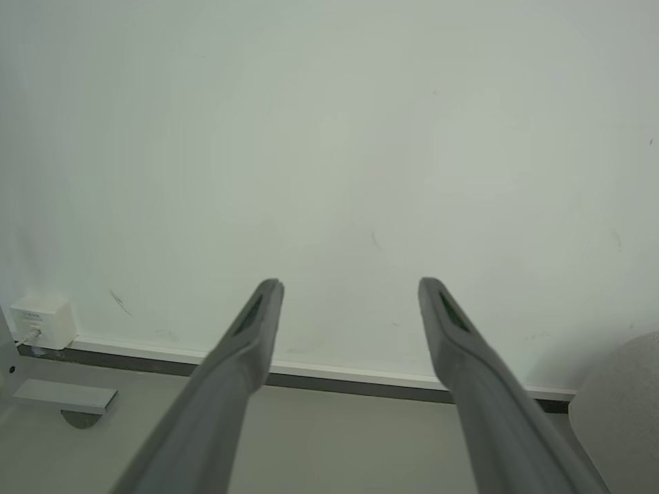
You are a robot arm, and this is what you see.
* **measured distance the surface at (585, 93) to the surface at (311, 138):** 41.7 cm
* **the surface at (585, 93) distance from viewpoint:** 48.2 cm
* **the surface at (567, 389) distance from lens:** 71.9 cm
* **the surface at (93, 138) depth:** 54.1 cm
